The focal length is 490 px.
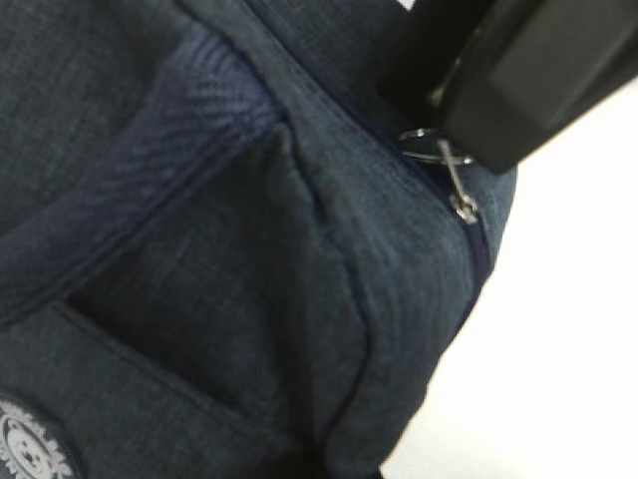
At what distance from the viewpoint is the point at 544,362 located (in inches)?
11.64

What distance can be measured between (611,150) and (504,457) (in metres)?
0.201

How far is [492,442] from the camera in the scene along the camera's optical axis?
0.944 ft

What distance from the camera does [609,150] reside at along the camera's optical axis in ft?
1.033

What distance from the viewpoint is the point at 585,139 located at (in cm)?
31.5

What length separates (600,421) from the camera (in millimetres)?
293

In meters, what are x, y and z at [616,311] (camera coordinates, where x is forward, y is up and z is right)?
(0.302, -0.052, 0.180)

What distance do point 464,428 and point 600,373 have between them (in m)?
0.090

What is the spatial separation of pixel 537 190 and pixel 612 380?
4.82 inches

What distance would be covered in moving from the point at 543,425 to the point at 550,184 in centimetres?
14.6

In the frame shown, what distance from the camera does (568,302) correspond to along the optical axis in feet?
0.989

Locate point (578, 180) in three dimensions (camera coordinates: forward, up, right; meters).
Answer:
(0.311, 0.029, 0.162)

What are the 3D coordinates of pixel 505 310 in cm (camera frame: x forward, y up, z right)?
(29.9, -5.1, 11.2)

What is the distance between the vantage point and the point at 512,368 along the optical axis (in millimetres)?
294

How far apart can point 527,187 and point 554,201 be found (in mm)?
19

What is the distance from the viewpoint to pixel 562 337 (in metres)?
0.298

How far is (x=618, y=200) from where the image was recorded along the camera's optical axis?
0.311 m

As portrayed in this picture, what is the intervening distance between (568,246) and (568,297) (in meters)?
0.031
